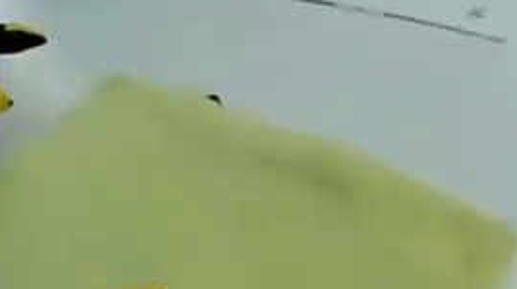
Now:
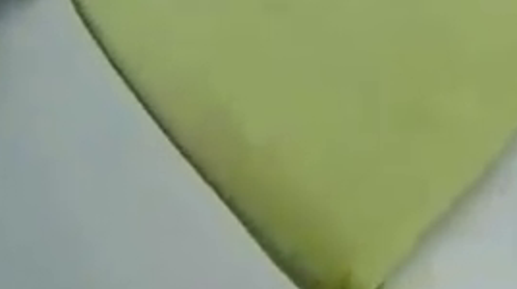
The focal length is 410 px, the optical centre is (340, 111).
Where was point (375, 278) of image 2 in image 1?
out of view
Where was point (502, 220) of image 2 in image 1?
out of view
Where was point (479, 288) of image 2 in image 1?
out of view
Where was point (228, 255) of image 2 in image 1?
out of view
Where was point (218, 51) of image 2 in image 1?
out of view
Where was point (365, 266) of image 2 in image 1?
out of view
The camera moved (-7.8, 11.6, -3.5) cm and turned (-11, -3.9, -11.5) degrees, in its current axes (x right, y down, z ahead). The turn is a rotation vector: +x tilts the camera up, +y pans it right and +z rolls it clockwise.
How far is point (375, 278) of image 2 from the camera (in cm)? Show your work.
In image 1: out of view, so can't triangulate
Estimated depth ~ 12.0 cm
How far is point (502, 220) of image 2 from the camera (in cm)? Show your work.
In image 1: out of view, so can't triangulate
Estimated depth ~ 13.7 cm
